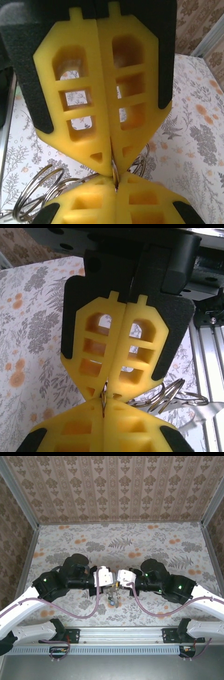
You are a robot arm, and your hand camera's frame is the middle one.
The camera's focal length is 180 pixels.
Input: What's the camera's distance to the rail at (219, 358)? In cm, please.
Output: about 38.7 centimetres
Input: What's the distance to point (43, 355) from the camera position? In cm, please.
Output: about 48.3 centimetres
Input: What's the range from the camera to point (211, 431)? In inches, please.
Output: about 12.8 inches
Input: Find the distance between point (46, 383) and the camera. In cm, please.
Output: about 44.1 centimetres
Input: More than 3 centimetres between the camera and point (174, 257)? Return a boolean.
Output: true
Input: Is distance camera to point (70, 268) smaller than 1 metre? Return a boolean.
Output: true
